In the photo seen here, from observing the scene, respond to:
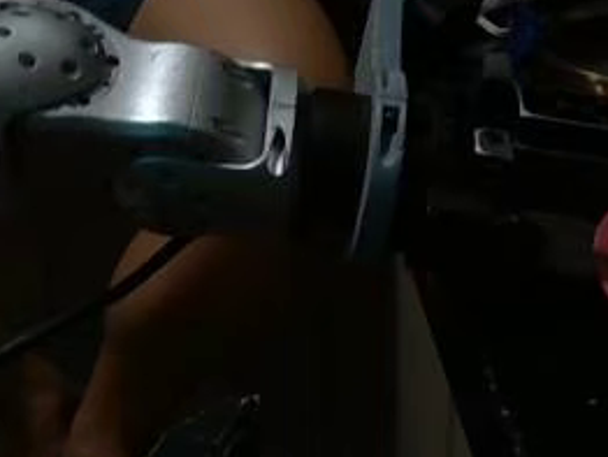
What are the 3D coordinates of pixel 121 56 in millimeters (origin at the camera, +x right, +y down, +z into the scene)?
(-55, -53, 300)

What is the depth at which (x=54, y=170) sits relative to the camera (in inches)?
11.39

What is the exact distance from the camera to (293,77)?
1.019 feet

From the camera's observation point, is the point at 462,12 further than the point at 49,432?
No

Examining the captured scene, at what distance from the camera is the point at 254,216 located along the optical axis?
0.297 meters

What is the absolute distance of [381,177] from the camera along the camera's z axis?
0.289m

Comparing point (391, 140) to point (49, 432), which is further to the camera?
point (49, 432)

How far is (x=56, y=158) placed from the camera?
287mm

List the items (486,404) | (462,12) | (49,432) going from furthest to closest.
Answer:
(49,432) > (462,12) > (486,404)

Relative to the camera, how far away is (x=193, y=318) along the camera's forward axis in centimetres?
72.1

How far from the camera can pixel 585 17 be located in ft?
2.192

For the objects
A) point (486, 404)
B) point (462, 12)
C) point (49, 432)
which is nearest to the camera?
point (486, 404)

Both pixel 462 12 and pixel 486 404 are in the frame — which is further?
pixel 462 12

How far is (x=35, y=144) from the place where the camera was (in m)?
0.284

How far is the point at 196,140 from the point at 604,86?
0.325 metres

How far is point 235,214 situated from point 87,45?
6.7 cm

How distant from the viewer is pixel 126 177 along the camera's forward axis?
0.291 metres

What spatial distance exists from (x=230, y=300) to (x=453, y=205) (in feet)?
1.363

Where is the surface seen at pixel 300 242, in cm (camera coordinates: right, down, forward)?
(-0.1, 0.4, 30.9)

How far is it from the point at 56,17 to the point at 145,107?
0.040 m

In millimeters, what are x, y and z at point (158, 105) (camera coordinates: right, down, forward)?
(-42, -37, 288)

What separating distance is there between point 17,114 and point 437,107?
12.9 centimetres

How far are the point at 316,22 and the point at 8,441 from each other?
19.23 inches
